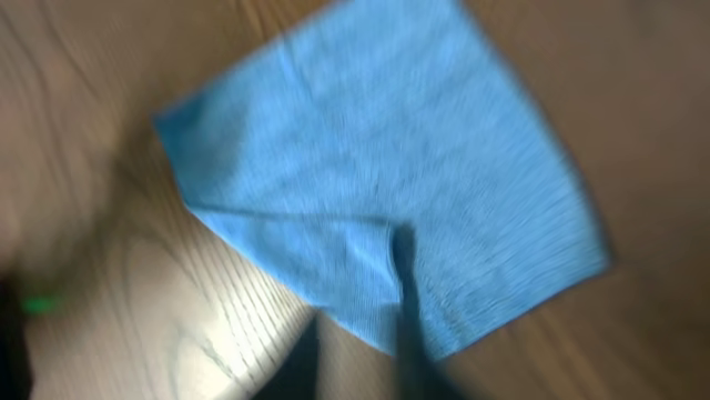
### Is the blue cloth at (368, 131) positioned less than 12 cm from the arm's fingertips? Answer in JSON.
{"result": false}

